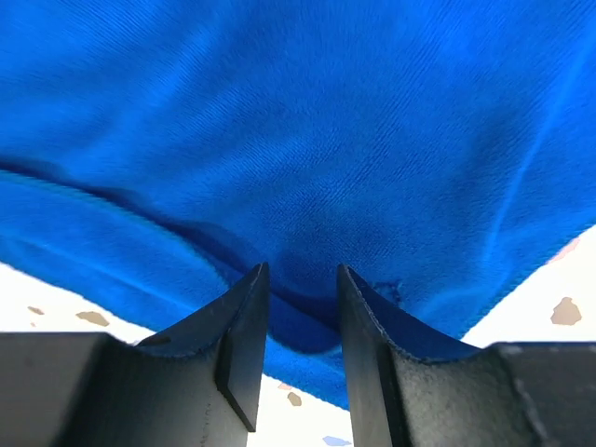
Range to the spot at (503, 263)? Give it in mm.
159 mm
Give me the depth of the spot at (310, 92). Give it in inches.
5.1 in
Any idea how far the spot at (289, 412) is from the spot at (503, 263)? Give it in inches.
6.0 in
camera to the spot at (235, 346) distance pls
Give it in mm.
76 mm
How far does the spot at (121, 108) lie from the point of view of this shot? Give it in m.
0.136 m
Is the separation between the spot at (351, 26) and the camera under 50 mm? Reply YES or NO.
NO
